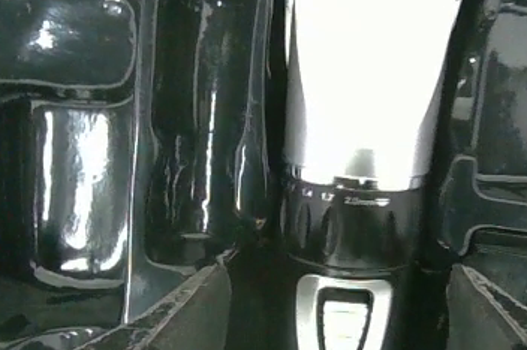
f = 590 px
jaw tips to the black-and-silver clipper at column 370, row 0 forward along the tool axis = 4cm
